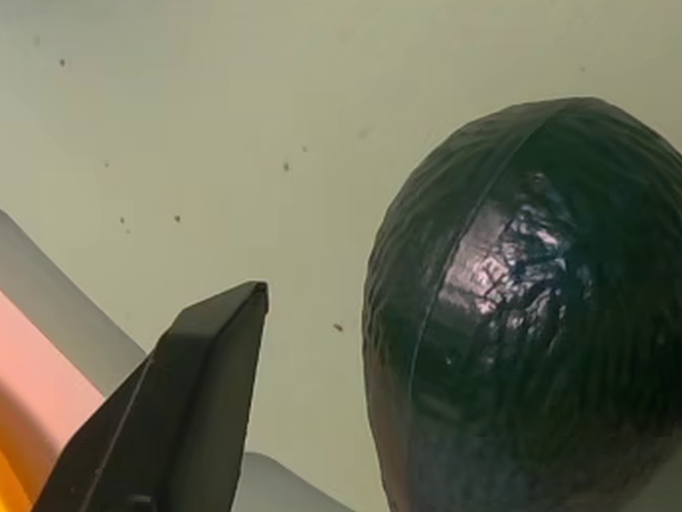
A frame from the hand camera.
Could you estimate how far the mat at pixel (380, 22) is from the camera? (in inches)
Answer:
~6.4 inches
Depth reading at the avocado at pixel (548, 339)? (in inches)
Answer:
~3.7 inches
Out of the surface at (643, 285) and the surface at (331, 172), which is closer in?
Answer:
the surface at (643, 285)
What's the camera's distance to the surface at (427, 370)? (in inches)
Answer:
~4.0 inches
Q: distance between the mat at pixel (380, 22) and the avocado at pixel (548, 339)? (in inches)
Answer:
~3.6 inches
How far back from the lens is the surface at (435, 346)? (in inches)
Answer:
~4.0 inches
